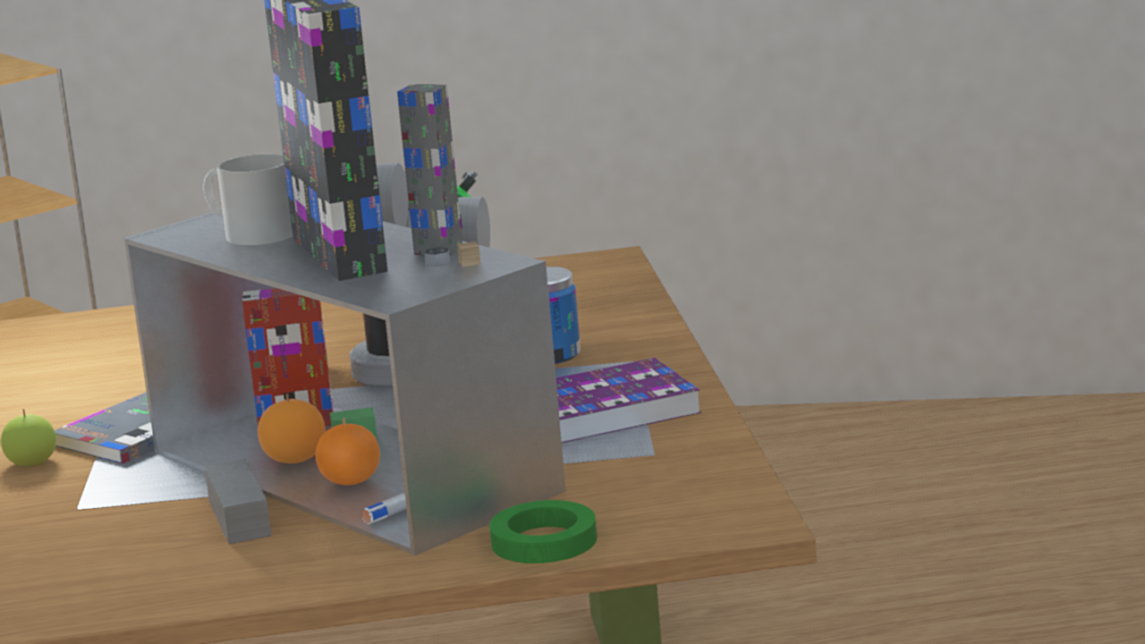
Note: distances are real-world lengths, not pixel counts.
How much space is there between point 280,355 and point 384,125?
2.61 meters

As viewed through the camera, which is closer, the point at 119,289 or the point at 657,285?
the point at 657,285

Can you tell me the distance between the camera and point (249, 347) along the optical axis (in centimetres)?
295.7

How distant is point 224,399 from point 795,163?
262.3 cm

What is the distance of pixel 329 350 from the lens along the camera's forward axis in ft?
10.82

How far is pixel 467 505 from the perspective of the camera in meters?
2.66

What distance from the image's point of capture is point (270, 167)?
2.87 meters

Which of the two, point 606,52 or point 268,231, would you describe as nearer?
point 268,231

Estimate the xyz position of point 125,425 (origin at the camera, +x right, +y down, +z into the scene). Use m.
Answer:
(-0.554, 0.128, 3.025)

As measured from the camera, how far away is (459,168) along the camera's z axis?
5536 mm

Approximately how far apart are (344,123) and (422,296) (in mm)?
206

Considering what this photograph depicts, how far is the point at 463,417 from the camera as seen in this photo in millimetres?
2629

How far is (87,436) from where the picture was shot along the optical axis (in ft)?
9.84

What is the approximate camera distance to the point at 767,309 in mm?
5560

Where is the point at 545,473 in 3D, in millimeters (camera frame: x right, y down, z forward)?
(-31, 170, 2728)

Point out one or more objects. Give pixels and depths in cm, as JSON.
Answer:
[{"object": "battery", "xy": [384, 509], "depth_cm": 269.6}]

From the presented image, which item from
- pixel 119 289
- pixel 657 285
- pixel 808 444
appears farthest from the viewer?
pixel 119 289

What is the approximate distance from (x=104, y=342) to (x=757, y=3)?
7.589 ft
